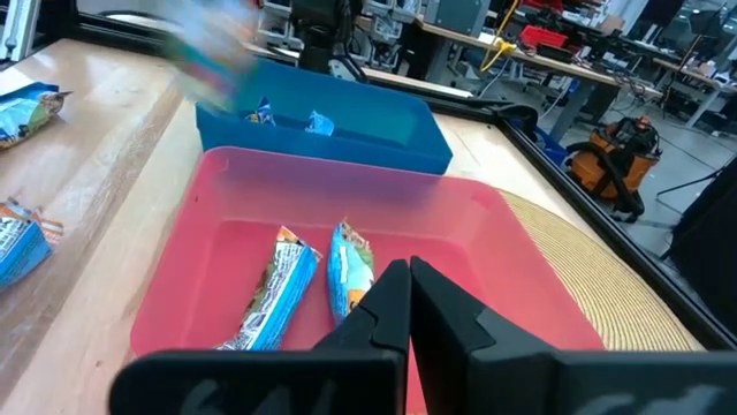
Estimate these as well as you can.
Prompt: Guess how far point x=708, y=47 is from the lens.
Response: 417.2 centimeters

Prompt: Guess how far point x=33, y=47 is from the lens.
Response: 43.8 centimeters

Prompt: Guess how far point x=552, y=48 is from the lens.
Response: 225.3 centimeters

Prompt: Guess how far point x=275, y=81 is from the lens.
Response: 43.9 centimeters

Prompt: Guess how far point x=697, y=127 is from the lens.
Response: 472.8 centimeters

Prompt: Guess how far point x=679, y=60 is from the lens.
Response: 413.6 centimeters

